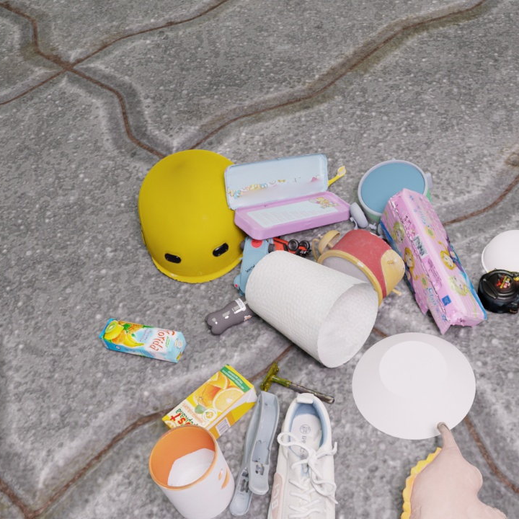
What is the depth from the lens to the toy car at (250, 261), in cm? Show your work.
Edge pixels: (271, 238), (236, 289)
Physical size across the view ≈ 9.8 cm
Size in the image = √((271 − 236)² + (289 − 238)²) = 62 px
Focal length ≈ 660 px
Depth = focal length × physical size ÷ size in the image = 660 × 9.8 ÷ 62 = 104.3 cm
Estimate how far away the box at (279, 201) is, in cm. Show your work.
Edge pixels: (235, 224), (345, 201)
Physical size across the view ≈ 19.0 cm
Size in the image = √((345 − 235)² + (224 − 201)²) = 112 px
Depth = focal length × physical size ÷ size in the image = 660 × 19.0 ÷ 112 = 112.0 cm
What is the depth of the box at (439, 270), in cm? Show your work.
Edge pixels: (401, 189), (471, 326)
Physical size across the view ≈ 23.6 cm
Size in the image = √((471 − 401)² + (326 − 189)²) = 154 px
Depth = focal length × physical size ÷ size in the image = 660 × 23.6 ÷ 154 = 101.1 cm
